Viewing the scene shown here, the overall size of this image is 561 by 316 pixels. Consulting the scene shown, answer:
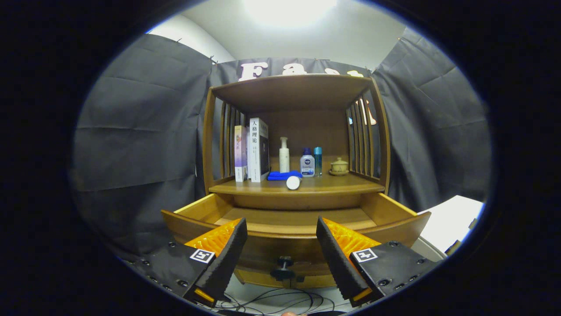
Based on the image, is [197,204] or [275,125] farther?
[275,125]

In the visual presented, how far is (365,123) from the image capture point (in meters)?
0.498

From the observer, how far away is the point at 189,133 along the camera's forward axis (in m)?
0.908

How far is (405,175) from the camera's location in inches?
31.23

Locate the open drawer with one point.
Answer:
[289, 219]

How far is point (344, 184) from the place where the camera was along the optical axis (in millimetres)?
396

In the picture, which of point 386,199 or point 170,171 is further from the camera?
point 170,171

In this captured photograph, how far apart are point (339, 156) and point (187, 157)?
983mm

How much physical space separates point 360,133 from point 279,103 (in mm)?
388

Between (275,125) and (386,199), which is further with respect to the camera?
(275,125)

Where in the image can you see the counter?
[271,188]

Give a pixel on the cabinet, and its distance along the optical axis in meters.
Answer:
(294, 145), 0.656 meters

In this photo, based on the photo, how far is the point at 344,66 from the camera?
4.061 feet

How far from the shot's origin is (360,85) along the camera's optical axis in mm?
388

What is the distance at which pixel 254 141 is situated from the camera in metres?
0.492

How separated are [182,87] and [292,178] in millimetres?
1279

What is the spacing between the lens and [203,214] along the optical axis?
0.335m

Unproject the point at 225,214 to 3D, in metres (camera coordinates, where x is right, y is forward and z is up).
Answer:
(-0.201, 0.442, -0.203)

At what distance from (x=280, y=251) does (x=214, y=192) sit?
1.100 ft

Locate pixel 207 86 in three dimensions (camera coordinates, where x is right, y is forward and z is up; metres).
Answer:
(-0.801, 1.133, 0.923)
